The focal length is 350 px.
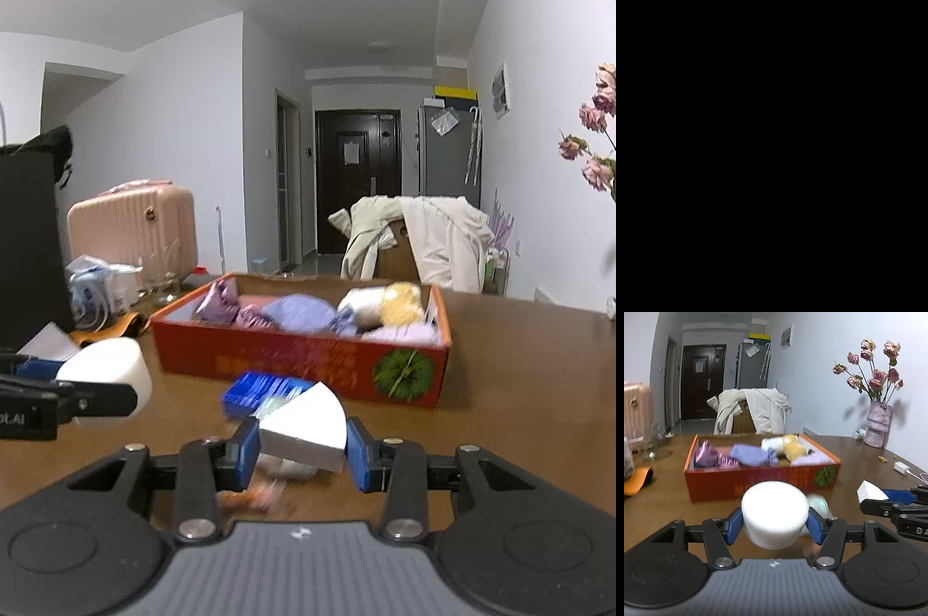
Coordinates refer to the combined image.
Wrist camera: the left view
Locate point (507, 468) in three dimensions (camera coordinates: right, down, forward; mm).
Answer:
(49, 38, 70)

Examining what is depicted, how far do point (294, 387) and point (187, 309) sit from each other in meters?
0.209

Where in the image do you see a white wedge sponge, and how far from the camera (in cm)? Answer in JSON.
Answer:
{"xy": [309, 433], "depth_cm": 13.6}

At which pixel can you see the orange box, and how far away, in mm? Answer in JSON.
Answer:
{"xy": [301, 356], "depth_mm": 337}

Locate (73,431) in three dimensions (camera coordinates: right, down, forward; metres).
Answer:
(-0.236, 0.118, 0.282)

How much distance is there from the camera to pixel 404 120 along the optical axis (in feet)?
13.521

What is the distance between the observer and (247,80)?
257.3cm

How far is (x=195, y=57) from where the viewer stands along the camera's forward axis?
8.072 feet

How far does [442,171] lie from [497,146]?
2.443 ft

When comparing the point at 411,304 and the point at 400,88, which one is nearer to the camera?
the point at 411,304

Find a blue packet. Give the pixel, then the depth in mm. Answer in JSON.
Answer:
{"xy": [261, 389], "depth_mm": 318}

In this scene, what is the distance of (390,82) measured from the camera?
393.5 centimetres

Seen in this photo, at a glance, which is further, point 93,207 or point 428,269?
point 428,269

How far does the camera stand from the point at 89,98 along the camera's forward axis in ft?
9.123

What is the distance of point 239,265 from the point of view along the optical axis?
9.924ft

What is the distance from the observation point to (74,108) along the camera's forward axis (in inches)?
112.29

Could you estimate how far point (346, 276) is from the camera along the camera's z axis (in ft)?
4.154

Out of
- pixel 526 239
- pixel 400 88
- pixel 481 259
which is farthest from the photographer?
pixel 400 88

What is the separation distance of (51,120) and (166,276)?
167.42 inches

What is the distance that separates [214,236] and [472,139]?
2414mm

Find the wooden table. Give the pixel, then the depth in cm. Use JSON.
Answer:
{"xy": [539, 380], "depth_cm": 36.4}
